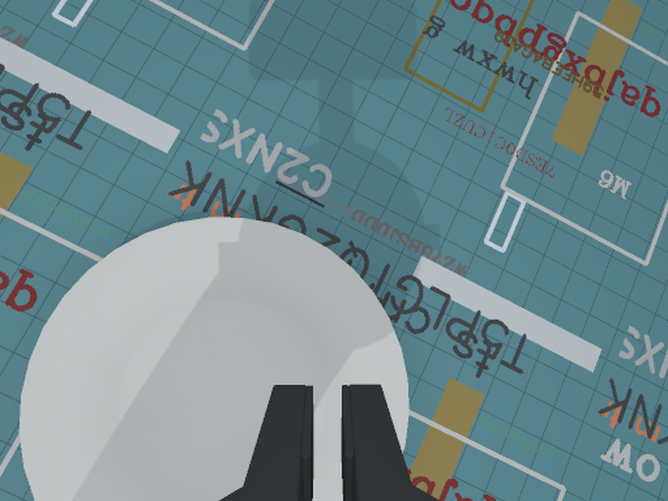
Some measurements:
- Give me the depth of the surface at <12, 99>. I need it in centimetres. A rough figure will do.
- 24 cm
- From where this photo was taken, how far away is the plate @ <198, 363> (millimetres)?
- 237 mm
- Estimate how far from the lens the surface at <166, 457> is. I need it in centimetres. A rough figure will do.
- 23 cm
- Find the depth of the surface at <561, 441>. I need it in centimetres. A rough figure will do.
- 26 cm
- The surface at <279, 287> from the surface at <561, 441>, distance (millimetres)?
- 153 mm
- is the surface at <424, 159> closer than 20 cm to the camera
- No
